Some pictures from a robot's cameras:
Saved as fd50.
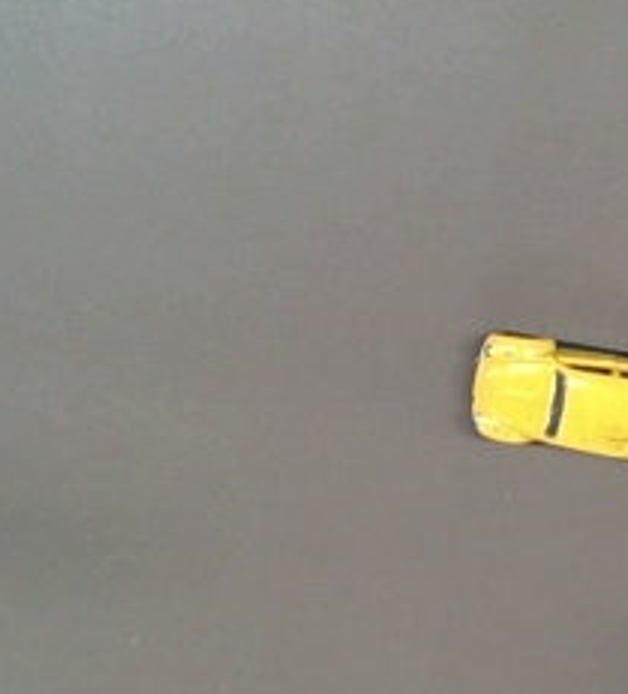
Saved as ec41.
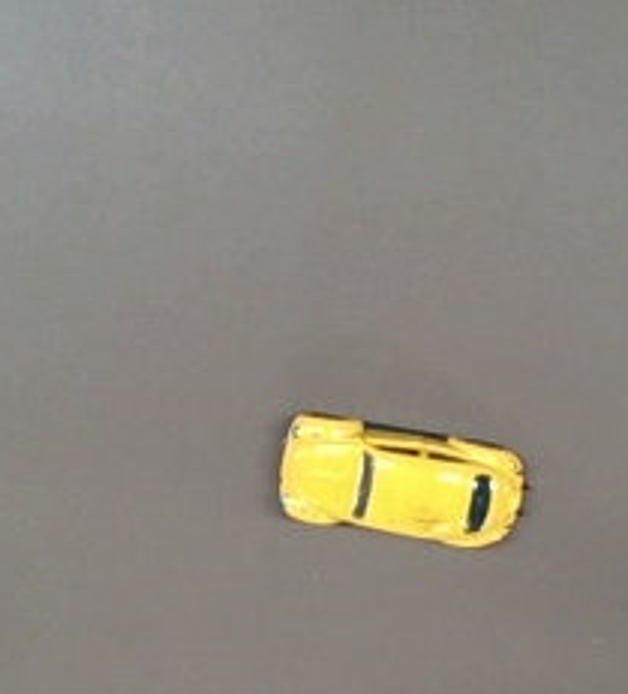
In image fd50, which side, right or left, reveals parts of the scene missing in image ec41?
Left
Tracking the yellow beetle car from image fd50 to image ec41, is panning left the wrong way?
No
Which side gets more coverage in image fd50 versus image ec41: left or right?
Left
